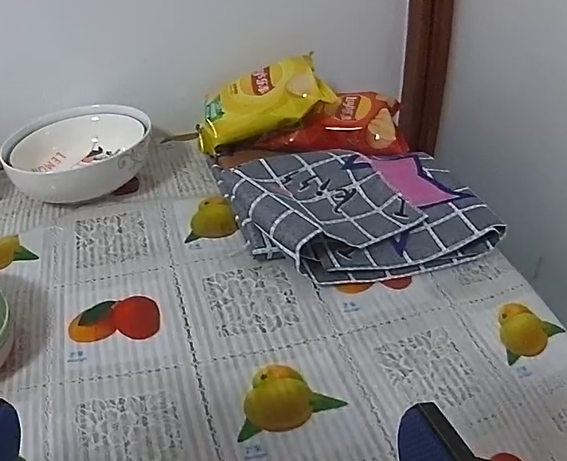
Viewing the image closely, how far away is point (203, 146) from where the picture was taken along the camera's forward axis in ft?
2.04

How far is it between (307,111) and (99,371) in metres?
0.40

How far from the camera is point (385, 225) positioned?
50.1 centimetres

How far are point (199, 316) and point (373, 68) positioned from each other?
1.776ft

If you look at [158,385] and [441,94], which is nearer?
[158,385]

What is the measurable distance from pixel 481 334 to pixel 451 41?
1.623 feet

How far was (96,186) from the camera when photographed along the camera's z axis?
1.734 ft

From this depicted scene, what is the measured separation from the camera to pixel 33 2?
0.55 metres

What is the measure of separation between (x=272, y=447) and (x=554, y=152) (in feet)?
1.65

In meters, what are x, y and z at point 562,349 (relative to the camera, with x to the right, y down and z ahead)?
(0.272, 0.105, 0.408)

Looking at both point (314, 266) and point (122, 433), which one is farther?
point (314, 266)

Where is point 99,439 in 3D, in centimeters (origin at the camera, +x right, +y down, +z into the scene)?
(-13.1, 15.2, 31.7)

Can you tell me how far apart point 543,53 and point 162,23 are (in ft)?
1.68

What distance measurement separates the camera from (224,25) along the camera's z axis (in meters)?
0.66

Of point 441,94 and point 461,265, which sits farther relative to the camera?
point 441,94

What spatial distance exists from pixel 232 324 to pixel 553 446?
0.30m

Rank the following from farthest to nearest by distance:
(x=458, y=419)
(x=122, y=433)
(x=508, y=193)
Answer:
(x=508, y=193)
(x=458, y=419)
(x=122, y=433)

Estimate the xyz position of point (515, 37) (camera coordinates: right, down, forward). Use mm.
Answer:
(323, -264, 583)

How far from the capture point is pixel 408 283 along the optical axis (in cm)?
47.3

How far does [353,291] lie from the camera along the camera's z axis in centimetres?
45.9

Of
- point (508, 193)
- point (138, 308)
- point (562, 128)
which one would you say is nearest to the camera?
point (138, 308)

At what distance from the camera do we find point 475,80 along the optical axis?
68.8 centimetres

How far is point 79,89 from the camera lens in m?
0.64
